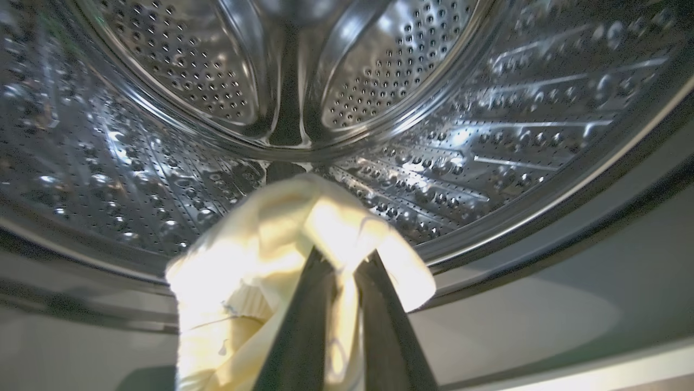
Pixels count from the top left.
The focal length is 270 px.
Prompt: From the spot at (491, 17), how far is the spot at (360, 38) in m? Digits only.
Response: 0.156

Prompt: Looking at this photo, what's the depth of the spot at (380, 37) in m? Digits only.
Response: 0.337

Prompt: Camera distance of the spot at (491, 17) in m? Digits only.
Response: 0.304

